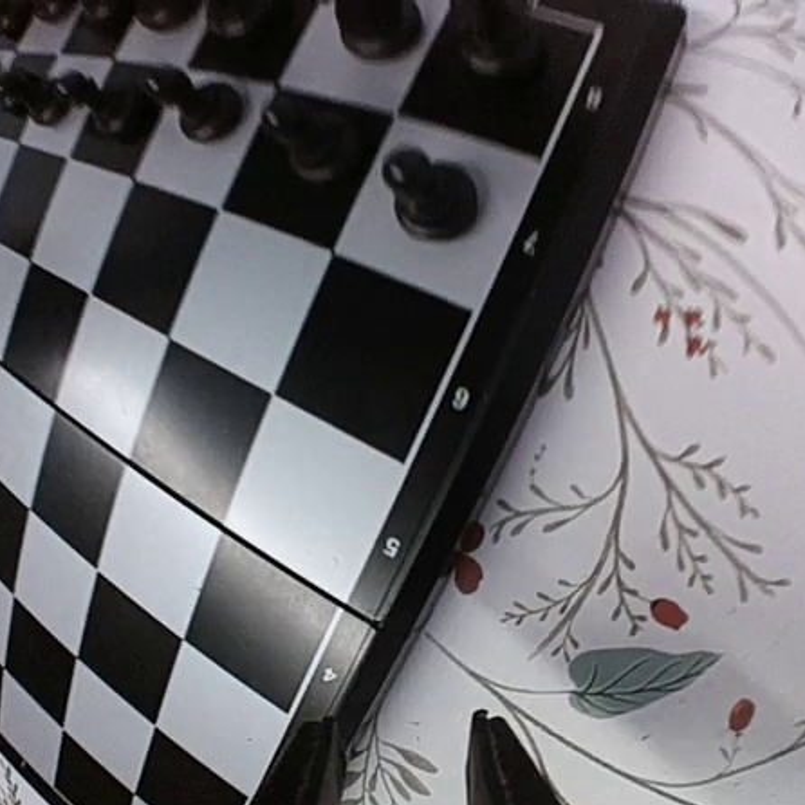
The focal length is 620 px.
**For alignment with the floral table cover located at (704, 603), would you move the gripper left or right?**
right

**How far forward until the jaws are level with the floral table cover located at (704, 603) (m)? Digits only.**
0.024

